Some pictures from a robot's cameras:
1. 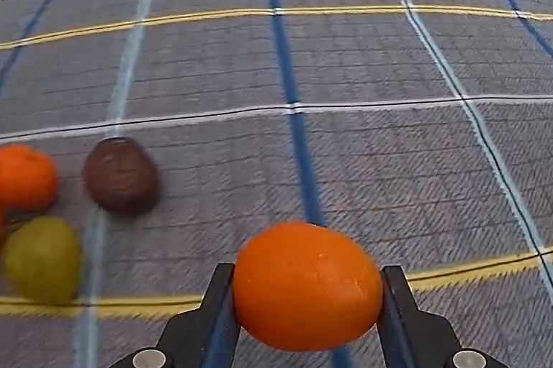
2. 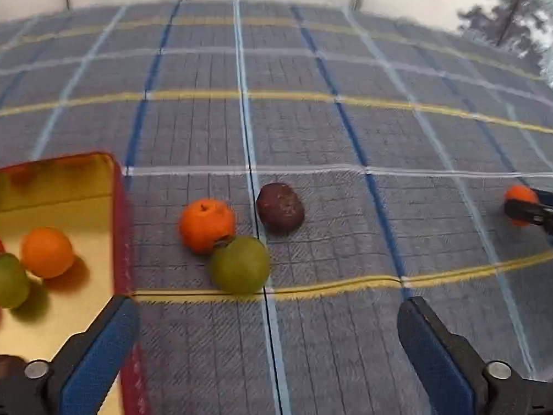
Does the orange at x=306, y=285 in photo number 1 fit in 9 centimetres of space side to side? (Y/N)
Y
